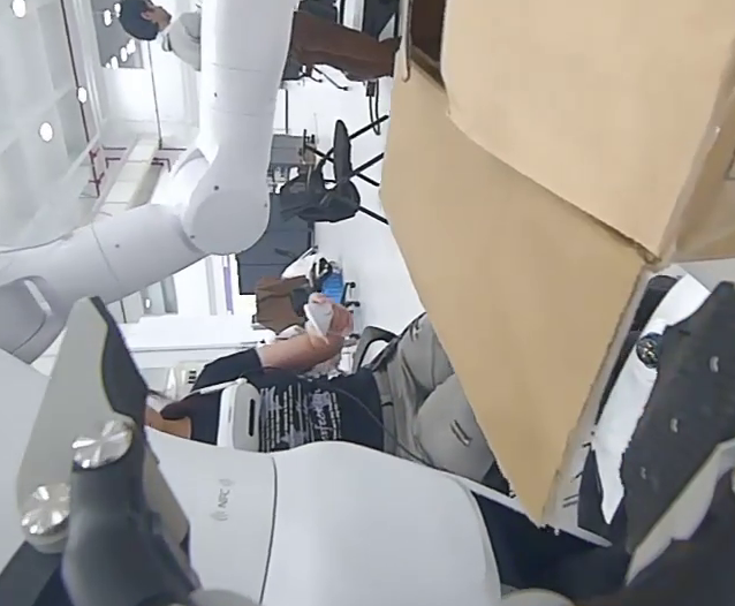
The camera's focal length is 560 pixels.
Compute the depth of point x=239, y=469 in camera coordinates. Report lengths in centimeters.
approx. 47.2 cm
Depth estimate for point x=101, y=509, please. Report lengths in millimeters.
approx. 75 mm
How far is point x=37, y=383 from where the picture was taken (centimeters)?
approx. 46.1 cm
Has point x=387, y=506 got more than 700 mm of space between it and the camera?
nope
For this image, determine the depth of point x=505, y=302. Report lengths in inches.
approx. 8.7 in
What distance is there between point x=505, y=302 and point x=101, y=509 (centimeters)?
approx. 17.3 cm
